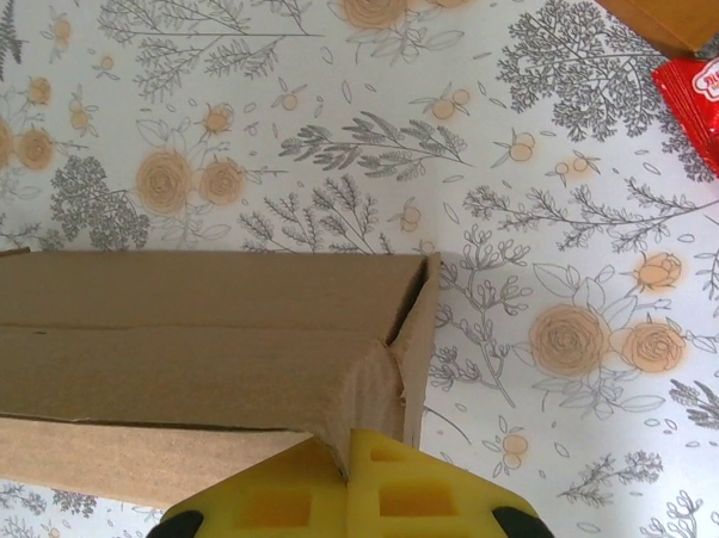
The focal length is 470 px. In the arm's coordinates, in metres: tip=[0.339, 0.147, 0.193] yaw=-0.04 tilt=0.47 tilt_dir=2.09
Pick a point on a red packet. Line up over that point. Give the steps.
Red packet: at (686, 80)
Spot straight below the gripper: (423, 326)
Gap right in the picture ≈ 0.122 m
Gap up in the picture ≈ 0.119 m
Picture right, in the arm's axes = (cos(yaw), sin(yaw)) = (cos(-0.04), sin(-0.04)) = (0.999, -0.040)
Picture up, in the arm's axes = (-sin(yaw), cos(yaw)) = (0.040, 0.999)
Move = gap right × picture right + gap up × picture up = 0.122 × (0.999, -0.040) + 0.119 × (0.040, 0.999) = (0.127, 0.114) m
Target = tip + move = (0.339, 0.147) + (0.127, 0.114) = (0.466, 0.261) m
Length of the move = √(0.127² + 0.114²) = 0.171 m
Lined up before moving (within 0.02 m)? 0.171 ≥ 0.02, so no
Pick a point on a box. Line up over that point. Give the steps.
Box: at (677, 23)
Spot straight below the gripper: (423, 326)
Gap right in the picture ≈ 0.117 m
Gap up in the picture ≈ 0.144 m
Picture right, in the arm's axes = (cos(yaw), sin(yaw)) = (cos(-0.04), sin(-0.04)) = (0.999, -0.040)
Picture up, in the arm's axes = (-sin(yaw), cos(yaw)) = (0.040, 0.999)
Move = gap right × picture right + gap up × picture up = 0.117 × (0.999, -0.040) + 0.144 × (0.040, 0.999) = (0.123, 0.139) m
Target = tip + move = (0.339, 0.147) + (0.123, 0.139) = (0.462, 0.286) m
Length of the move = √(0.123² + 0.139²) = 0.186 m
Lined up before moving (within 0.02 m)? 0.186 ≥ 0.02, so no
